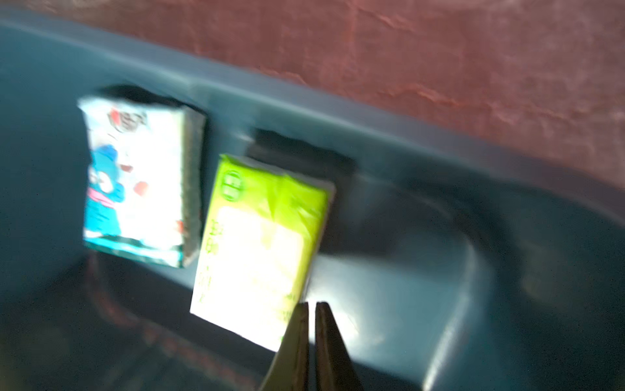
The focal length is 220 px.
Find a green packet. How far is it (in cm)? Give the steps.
Pixel: (270, 205)
Edge pixels: (231, 330), (279, 169)
Size in the image = sqrt((279 - 231)^2 + (330 - 169)^2) = 168 px
Real size: about 7.1 cm
Distance = focal length * real size / size in the image = 220 * 7.1 / 168 = 9.3 cm
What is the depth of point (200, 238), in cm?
12.2
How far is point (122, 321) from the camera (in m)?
0.146
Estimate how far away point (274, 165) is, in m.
0.116
